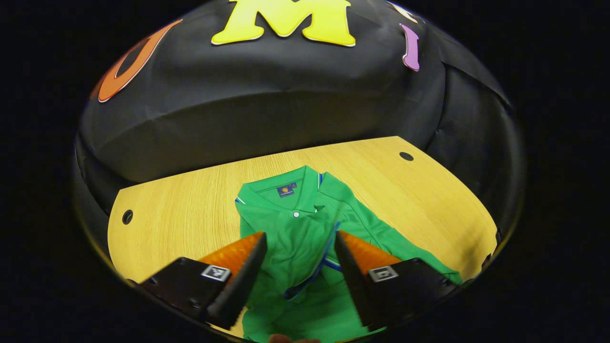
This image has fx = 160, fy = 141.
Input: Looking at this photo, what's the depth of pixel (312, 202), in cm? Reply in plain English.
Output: Maybe 27.1 cm.
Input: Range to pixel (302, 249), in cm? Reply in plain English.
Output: I'd estimate 19.0 cm.
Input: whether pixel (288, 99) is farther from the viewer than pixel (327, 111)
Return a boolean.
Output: false
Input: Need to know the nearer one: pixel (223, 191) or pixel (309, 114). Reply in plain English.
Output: Pixel (223, 191), it seems.
